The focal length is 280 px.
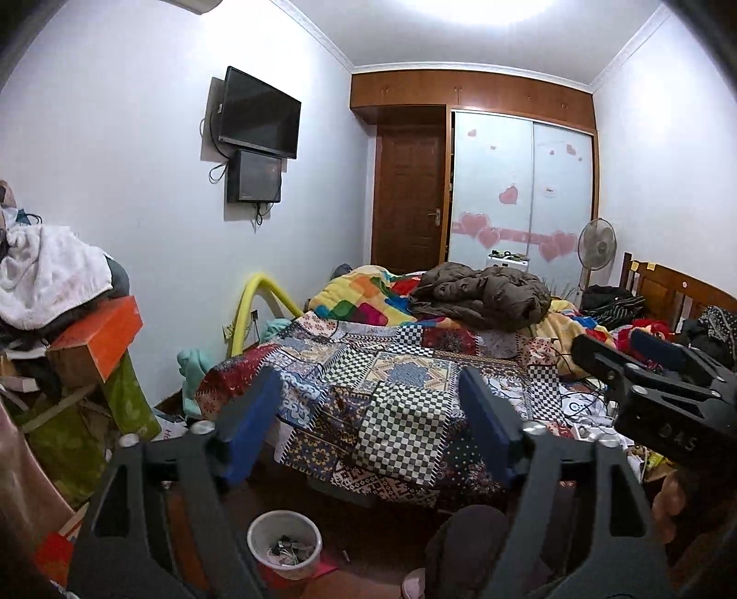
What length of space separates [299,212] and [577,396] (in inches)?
80.15

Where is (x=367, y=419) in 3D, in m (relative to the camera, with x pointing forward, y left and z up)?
(0.617, 0.004, -0.287)

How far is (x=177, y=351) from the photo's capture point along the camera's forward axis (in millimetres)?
1127

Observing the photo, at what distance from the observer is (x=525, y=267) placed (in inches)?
81.62

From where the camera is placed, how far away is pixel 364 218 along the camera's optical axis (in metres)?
3.385

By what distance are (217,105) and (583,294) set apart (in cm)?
242.6

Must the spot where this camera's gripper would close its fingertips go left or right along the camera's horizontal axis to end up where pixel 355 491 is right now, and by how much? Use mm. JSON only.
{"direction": "left", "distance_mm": 31}

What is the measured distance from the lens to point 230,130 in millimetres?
1105

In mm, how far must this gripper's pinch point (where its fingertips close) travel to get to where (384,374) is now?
675

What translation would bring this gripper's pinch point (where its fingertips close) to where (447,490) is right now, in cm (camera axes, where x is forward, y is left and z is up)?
(37.9, -17.6, -40.0)

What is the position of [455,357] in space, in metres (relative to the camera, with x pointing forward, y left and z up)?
(0.869, -0.278, -0.196)

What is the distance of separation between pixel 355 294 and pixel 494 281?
23.60 inches

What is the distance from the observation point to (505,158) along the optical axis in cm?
218.8

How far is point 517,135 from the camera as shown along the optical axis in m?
2.080

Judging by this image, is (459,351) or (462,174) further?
(462,174)

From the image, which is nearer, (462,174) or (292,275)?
(292,275)

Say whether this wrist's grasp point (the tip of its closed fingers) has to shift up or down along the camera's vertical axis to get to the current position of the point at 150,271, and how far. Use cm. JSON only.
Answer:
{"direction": "up", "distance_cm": 14.3}

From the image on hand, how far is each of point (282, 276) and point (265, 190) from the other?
0.652m

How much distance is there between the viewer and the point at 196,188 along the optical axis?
110.4cm

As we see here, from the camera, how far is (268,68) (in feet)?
4.172

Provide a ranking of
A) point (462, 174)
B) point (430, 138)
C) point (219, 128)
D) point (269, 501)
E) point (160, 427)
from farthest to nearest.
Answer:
point (430, 138) → point (462, 174) → point (219, 128) → point (269, 501) → point (160, 427)

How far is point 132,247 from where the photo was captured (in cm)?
83.7

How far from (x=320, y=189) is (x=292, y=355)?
1855 millimetres

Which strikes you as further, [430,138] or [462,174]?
[430,138]

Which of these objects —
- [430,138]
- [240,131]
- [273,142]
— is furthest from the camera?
[430,138]

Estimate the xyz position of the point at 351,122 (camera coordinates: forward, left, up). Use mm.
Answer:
(2567, 187, 1830)

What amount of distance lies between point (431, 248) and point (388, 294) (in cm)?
209.7
